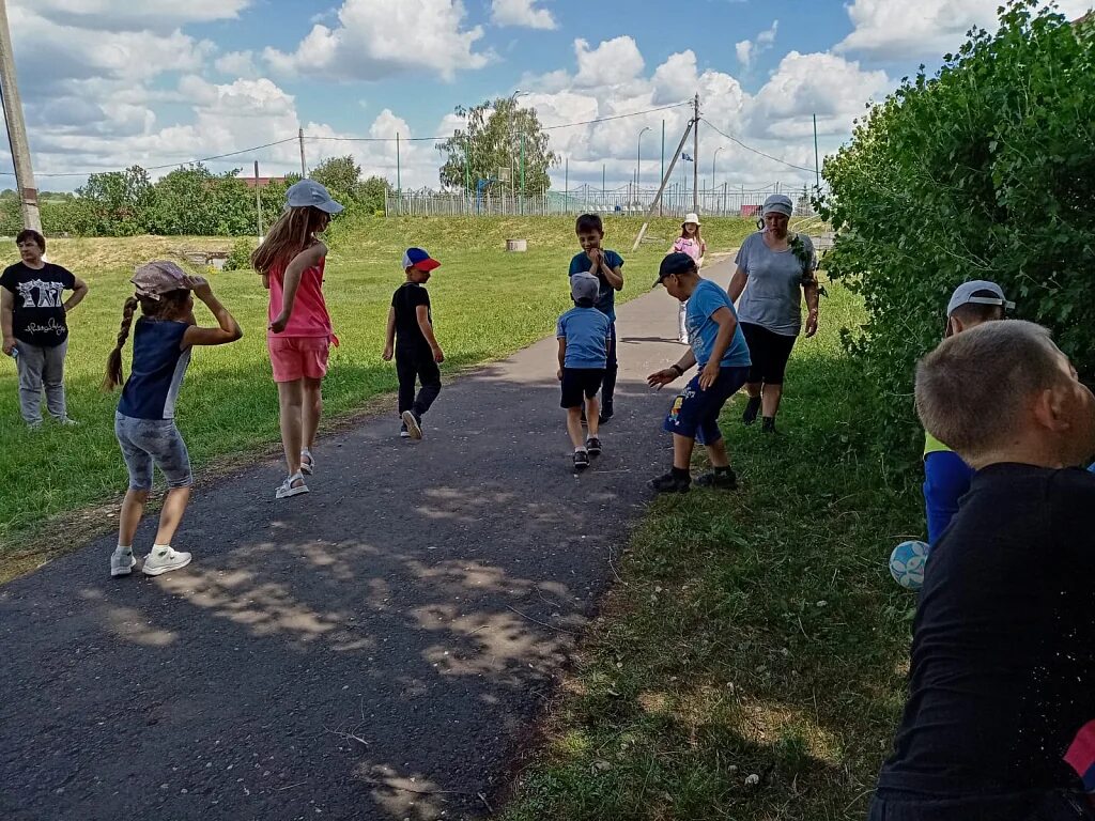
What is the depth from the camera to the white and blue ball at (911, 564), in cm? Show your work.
Edges: (909, 540), (909, 589)
Physical size across the view ≈ 13.2 cm
Apparent size = 589 - 540 = 49 px
Focal length ≈ 880 px
Distance from the camera = focal length * physical size / apparent size = 880 * 13.2 / 49 = 237.1 cm
